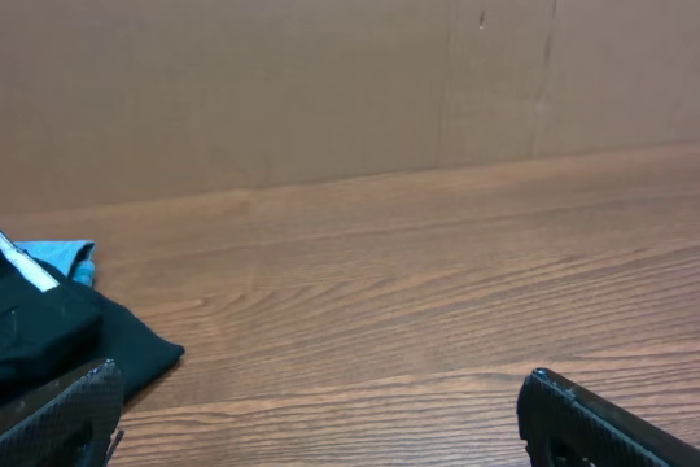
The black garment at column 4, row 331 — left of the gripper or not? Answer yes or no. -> yes
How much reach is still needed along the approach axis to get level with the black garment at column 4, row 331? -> 14.2 centimeters
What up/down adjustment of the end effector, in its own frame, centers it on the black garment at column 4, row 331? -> 10.2 centimeters down
